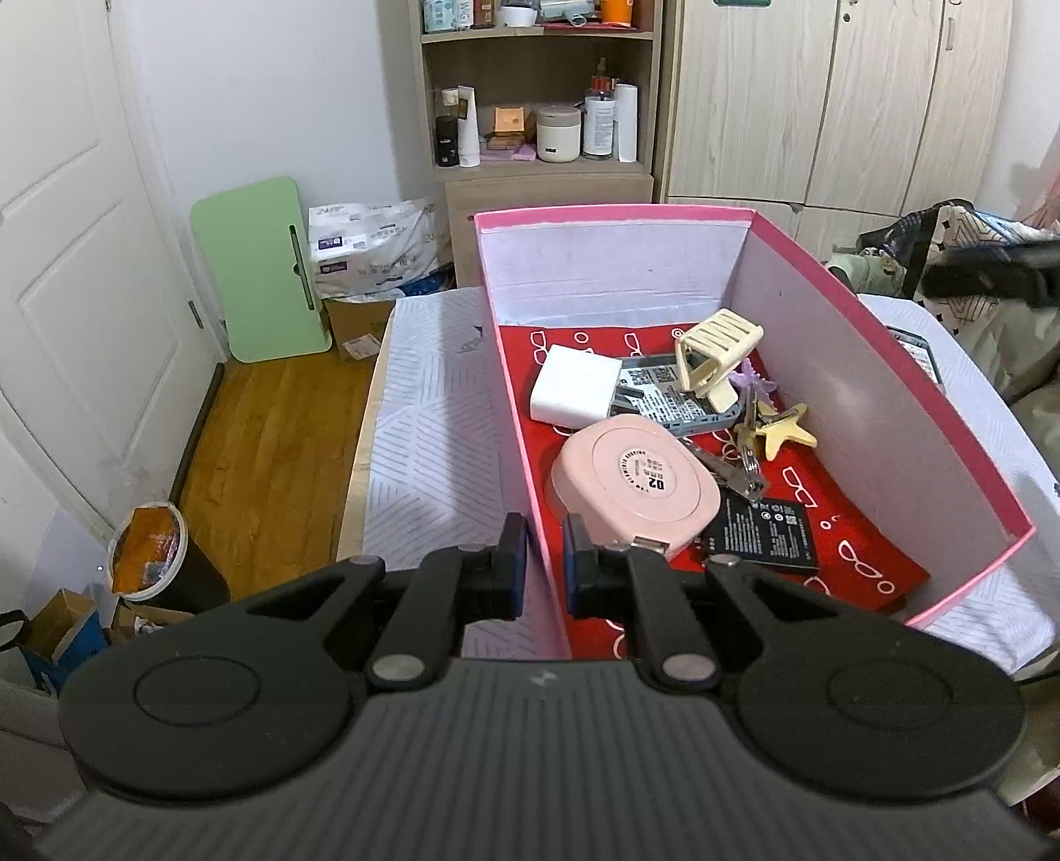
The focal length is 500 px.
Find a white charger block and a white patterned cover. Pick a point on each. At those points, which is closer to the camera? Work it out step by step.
White charger block: pixel (575, 388), depth ~ 26.9 cm
White patterned cover: pixel (431, 424), depth ~ 30.9 cm
Comparison: 26.9 < 30.9
Closer to the camera: white charger block
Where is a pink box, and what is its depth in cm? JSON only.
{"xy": [882, 358], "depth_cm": 22.6}
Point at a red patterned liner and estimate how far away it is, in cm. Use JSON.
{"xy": [862, 550], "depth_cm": 22.6}
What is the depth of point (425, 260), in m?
1.264
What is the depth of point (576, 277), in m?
0.336
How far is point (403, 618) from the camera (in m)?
0.070
